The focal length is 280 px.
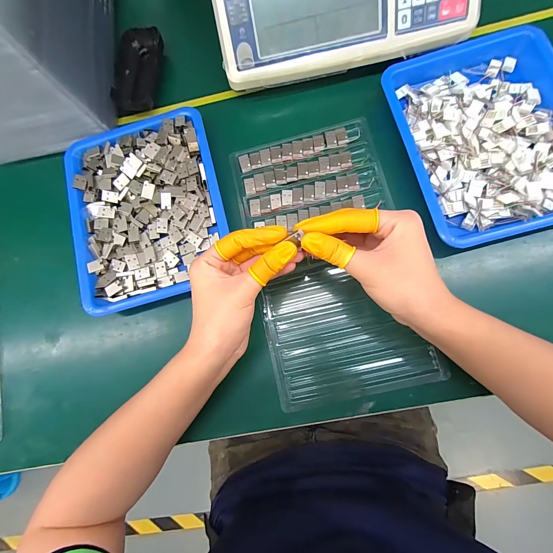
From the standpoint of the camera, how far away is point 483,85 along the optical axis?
0.313 meters

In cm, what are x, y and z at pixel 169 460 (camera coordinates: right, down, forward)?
(-42.9, 73.7, 114.0)

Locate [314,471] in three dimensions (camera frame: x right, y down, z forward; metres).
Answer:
(0.050, 0.258, 0.377)

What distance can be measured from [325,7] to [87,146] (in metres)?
0.311

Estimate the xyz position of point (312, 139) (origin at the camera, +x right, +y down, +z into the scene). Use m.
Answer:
(0.041, -0.158, 0.329)

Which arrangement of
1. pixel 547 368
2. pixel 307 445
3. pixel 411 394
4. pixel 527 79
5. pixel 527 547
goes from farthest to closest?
pixel 527 547, pixel 307 445, pixel 527 79, pixel 411 394, pixel 547 368

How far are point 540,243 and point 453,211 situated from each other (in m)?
0.090

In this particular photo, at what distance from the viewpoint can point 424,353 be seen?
0.920ft

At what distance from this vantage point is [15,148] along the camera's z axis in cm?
37.3

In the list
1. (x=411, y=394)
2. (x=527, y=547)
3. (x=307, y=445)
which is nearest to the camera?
(x=411, y=394)

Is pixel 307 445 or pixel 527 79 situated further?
pixel 307 445

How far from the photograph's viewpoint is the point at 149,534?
0.952 metres

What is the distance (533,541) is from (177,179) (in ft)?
4.227

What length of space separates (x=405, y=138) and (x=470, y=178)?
0.078m

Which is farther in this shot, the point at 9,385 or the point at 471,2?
the point at 9,385

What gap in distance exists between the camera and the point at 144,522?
1002 mm

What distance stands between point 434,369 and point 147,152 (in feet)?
1.242

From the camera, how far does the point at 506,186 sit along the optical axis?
28.0 centimetres

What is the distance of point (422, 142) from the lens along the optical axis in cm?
29.7

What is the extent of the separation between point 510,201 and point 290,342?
0.255 m

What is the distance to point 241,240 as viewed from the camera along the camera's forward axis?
23.3cm

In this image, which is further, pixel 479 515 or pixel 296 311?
pixel 479 515

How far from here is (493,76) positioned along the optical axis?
318mm
